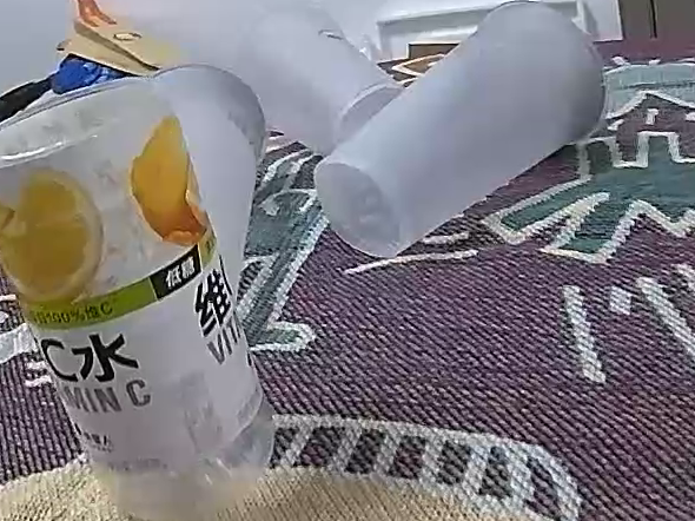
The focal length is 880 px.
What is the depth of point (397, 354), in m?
0.327
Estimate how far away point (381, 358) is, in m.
0.325
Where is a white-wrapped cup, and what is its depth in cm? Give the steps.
Position in the image: (523, 84)
Endpoints: (423, 75), (495, 189)
Size in pixels = sqrt((495 - 423)^2 + (189 - 75)^2) = 135 px
Actual size: about 6.6 cm
Distance = focal length * actual size / size in pixels = 880 * 6.6 / 135 = 43.0 cm
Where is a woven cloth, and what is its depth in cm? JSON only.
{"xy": [668, 361], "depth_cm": 28.4}
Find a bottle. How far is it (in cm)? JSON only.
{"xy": [85, 185], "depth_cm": 20.8}
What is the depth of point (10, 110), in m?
2.026
